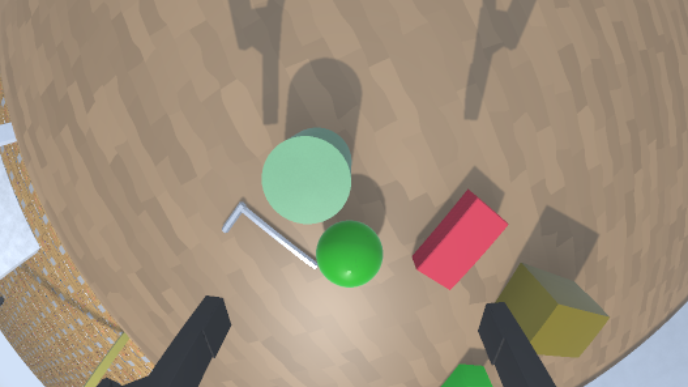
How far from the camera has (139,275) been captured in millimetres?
210

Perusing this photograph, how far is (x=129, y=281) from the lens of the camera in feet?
0.700

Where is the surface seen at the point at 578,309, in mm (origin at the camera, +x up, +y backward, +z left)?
(-77, -145, -157)

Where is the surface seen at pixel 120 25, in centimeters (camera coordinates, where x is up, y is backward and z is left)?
(12.2, -15.0, 16.4)

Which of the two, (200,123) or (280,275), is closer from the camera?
(200,123)

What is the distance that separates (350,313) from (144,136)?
0.650ft

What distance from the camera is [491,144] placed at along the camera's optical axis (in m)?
0.171

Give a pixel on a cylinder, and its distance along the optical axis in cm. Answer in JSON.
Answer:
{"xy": [308, 175], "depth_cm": 13.4}

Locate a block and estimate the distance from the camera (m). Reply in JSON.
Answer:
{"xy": [458, 241], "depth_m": 0.171}

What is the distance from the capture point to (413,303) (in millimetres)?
208

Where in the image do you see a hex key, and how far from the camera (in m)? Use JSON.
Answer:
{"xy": [268, 230], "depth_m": 0.188}

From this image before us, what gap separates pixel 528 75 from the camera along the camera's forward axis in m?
0.155

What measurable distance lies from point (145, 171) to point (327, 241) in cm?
14.3

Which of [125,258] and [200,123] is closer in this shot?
[200,123]

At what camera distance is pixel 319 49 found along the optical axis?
0.158 meters

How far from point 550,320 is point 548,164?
10.7 cm

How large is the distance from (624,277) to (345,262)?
298mm

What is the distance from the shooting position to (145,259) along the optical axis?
20.5 centimetres

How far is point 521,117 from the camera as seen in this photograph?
16.4cm

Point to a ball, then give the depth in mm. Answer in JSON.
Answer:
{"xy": [349, 254], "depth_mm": 154}

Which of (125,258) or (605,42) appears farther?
(125,258)
